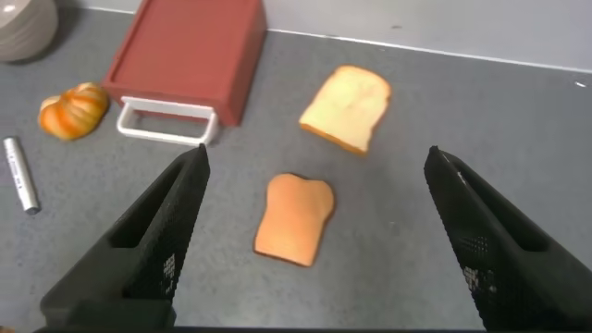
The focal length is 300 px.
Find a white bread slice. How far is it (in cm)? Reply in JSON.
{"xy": [349, 109], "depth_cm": 45.4}
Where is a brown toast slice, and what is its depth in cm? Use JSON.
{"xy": [293, 219], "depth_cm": 39.8}
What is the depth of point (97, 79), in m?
0.54
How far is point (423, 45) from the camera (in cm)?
49.8
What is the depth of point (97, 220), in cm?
44.4
